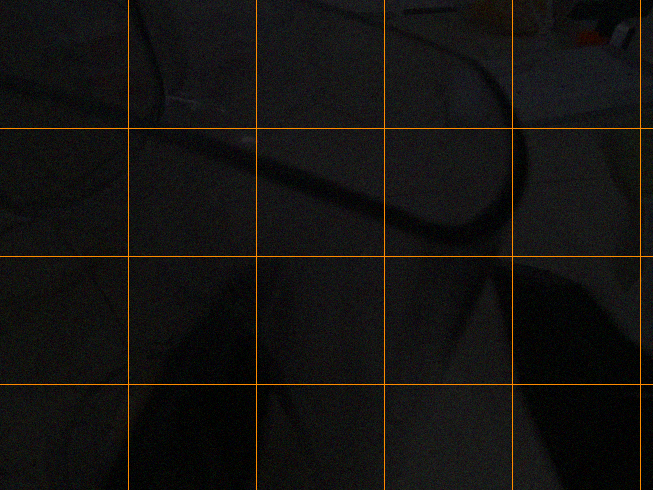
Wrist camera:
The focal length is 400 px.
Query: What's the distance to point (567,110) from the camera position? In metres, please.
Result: 0.351 m
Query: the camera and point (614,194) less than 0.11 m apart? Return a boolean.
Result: false
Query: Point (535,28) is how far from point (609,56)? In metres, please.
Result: 0.107 m
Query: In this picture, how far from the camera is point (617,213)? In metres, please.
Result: 0.265 m
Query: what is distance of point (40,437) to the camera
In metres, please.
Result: 0.174 m
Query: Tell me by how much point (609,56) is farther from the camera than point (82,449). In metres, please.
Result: 0.219 m
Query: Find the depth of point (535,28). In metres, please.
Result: 0.465 m
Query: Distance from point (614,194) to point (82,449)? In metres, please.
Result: 0.346 m
